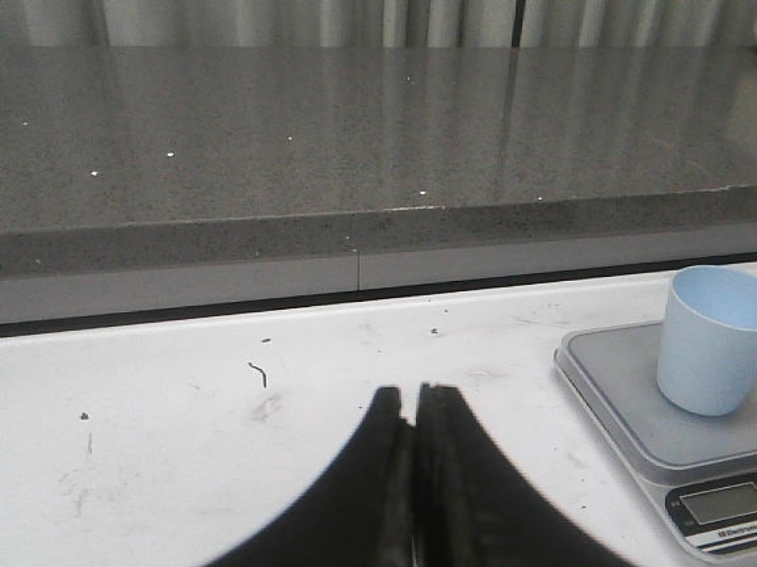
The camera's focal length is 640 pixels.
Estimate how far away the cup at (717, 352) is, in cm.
43.7
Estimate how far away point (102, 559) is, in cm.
37.1
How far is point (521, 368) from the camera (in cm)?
53.6
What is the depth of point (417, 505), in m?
0.10
